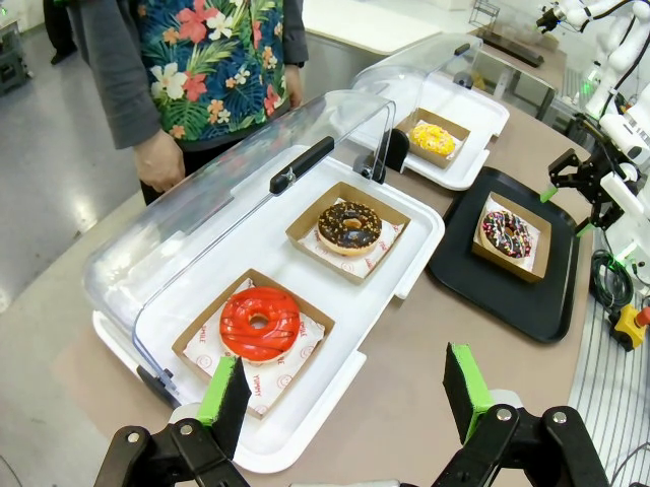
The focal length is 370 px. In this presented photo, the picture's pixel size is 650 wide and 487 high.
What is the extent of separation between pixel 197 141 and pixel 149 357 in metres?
0.403

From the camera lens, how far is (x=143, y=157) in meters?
0.510

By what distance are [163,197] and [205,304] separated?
0.171 metres

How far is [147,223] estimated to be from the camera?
0.996ft

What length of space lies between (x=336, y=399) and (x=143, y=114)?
1.556 feet

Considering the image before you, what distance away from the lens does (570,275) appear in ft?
1.841

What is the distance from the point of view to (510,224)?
1.887 ft

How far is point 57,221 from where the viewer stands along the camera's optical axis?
1.586m

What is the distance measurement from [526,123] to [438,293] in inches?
28.36

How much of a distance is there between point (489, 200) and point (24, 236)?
7.053ft

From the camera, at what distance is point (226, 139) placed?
23.66 inches

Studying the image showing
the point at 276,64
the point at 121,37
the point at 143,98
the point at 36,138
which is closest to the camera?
the point at 121,37

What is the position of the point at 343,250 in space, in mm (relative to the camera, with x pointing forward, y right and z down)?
(497, 16, -17)

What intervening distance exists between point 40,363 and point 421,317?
143.2cm

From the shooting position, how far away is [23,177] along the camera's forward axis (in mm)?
1741

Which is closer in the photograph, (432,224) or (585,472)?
(585,472)

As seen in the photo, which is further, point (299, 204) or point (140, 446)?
point (299, 204)

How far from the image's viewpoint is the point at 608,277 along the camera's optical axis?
1.981 ft

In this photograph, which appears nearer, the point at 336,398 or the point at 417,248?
the point at 336,398

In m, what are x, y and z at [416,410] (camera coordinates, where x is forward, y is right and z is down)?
(0.402, 0.100, 0.175)

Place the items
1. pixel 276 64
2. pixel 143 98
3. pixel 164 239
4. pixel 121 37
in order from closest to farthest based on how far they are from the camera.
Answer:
pixel 164 239 < pixel 121 37 < pixel 143 98 < pixel 276 64

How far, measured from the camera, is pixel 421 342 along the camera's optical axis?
1.505ft

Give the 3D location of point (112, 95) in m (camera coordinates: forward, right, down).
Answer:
(0.421, -0.314, -0.239)
